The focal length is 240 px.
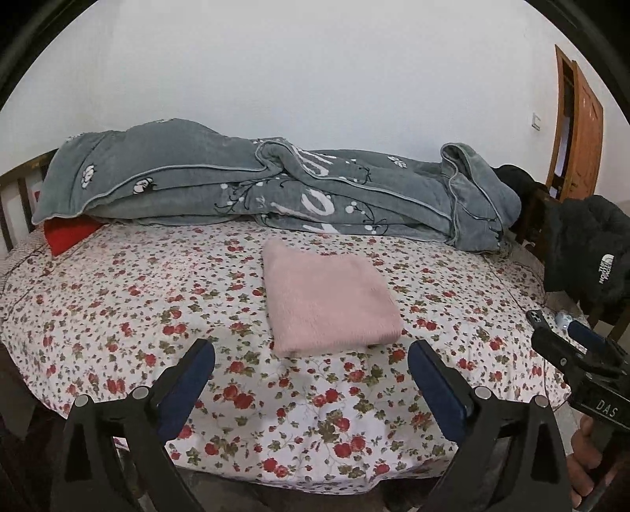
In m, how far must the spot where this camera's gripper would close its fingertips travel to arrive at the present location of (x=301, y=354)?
0.202

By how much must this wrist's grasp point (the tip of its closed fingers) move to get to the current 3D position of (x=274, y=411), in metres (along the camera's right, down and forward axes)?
(-0.044, 0.133, 0.129)

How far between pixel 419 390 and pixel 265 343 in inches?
9.11

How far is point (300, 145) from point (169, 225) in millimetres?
567

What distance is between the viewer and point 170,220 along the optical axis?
2.064ft

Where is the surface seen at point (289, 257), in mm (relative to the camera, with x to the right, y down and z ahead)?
(-42, -31, 459)

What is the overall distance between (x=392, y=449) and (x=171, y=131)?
91.4cm

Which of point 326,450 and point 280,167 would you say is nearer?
point 326,450

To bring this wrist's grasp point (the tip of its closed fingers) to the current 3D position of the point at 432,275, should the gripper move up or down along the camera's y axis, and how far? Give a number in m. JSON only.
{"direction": "up", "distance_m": 0.031}

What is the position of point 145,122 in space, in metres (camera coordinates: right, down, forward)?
(-0.712, -0.653, 0.707)

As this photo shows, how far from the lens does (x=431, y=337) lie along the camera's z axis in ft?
1.186

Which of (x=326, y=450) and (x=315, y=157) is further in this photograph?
(x=315, y=157)

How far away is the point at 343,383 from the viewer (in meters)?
0.294

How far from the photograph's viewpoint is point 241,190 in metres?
0.616

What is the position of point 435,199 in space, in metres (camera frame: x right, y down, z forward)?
(0.390, -0.233, 0.665)

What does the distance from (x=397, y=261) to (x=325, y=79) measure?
737mm

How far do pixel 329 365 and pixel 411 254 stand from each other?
1.443ft

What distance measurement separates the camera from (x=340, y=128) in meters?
0.820

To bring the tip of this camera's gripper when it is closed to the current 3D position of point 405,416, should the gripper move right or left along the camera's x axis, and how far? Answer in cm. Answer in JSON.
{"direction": "right", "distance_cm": 12.8}

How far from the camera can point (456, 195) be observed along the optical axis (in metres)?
0.658

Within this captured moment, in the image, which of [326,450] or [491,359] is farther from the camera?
[491,359]

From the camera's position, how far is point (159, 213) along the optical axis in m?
0.600

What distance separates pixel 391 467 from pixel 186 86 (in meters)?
1.244

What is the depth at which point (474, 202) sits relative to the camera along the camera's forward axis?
63.5 cm

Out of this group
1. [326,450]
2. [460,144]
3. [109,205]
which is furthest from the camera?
[460,144]

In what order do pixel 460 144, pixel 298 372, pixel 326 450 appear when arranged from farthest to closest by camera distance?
pixel 460 144
pixel 298 372
pixel 326 450

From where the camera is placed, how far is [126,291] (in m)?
0.382
